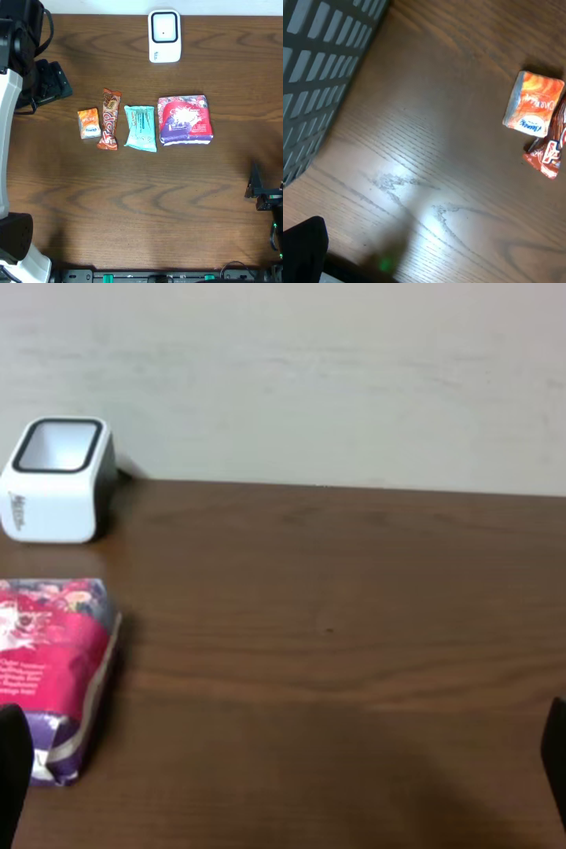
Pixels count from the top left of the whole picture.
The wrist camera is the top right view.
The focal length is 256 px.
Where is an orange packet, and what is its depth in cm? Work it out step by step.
Pixel: (534, 102)
Edges: (522, 132), (542, 75)
Span in the image = √((542 − 522)² + (132 − 75)²) = 60 px
Actual span ≈ 7.3 cm
Depth = focal length × actual span ÷ span in the image = 256 × 7.3 ÷ 60 = 31.1 cm
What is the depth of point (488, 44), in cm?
33.1
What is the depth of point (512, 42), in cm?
32.9
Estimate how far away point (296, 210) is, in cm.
40.7
